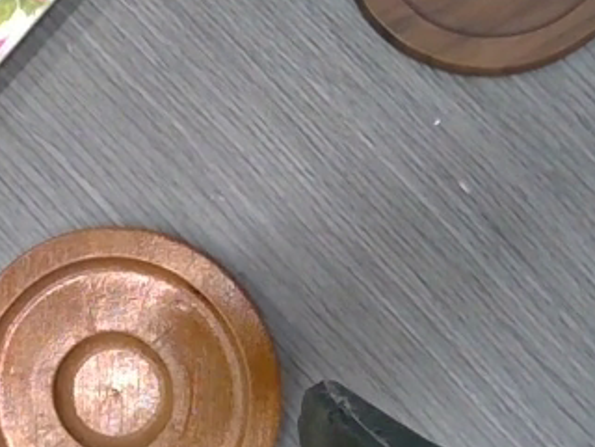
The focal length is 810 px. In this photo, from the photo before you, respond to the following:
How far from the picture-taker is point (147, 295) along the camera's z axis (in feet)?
0.838

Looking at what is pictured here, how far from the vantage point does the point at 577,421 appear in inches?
10.23

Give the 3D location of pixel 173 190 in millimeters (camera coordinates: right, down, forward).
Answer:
(-41, -11, 266)

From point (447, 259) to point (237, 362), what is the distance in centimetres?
7.2

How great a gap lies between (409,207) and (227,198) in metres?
0.057

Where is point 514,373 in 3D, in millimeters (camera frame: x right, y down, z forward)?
(64, 46, 261)

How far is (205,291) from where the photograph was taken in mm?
253

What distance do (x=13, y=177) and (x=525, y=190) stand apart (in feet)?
0.539

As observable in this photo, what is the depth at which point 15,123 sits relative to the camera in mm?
268

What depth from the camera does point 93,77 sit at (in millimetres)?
269

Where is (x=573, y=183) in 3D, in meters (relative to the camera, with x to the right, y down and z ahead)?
(0.080, -0.011, 0.264)

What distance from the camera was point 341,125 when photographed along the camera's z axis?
0.873ft

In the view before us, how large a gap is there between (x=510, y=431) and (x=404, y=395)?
33 mm

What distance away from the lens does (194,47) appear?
0.881 ft

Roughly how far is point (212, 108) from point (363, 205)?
5.8 centimetres

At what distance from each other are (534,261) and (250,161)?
0.092 meters

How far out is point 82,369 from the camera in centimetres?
25.7

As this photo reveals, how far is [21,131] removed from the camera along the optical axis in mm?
268
